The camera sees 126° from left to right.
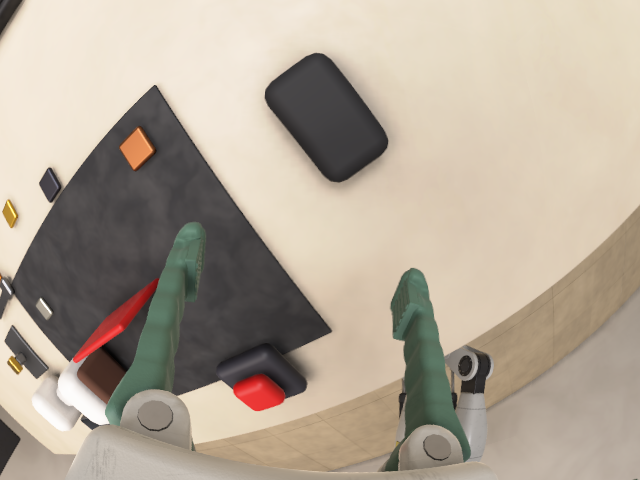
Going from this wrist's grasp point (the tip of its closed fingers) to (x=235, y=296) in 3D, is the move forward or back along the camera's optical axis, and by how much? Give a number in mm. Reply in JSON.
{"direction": "forward", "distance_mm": 121}

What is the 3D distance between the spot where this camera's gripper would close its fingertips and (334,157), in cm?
9.7

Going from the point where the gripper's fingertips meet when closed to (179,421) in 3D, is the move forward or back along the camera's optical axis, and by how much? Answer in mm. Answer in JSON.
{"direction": "back", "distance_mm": 120}

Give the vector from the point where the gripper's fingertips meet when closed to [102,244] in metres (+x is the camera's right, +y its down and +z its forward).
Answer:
(-0.240, -0.013, 0.093)

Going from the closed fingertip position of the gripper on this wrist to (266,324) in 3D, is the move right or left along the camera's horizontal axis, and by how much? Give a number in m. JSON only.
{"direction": "left", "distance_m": 0.049}

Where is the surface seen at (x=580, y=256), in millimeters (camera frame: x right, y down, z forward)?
(380, 24, 302)

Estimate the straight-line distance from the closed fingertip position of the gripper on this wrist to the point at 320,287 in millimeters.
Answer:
129

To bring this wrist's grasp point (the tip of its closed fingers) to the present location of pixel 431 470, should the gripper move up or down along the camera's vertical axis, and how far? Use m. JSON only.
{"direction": "down", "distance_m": 0.036}

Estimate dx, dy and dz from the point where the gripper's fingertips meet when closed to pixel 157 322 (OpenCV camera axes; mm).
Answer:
(-47, 11, -87)

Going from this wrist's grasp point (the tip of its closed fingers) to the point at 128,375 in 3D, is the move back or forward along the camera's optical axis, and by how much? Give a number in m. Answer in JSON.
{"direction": "back", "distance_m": 0.112}

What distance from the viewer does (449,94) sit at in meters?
0.228

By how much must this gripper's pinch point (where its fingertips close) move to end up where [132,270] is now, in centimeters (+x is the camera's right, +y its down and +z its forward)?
(-20.4, 1.7, 10.7)

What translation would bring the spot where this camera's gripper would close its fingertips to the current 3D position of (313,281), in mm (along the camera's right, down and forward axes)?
(4, 25, 121)

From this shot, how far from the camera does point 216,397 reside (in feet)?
1.216

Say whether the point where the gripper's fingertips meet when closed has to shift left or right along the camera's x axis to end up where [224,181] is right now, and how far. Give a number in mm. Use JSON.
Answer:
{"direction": "left", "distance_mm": 78}

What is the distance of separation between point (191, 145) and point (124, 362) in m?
0.340

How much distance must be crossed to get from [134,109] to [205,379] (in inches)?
13.57

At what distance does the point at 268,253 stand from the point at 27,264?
0.390 metres

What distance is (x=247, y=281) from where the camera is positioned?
290 millimetres

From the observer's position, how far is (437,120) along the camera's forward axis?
0.238 m
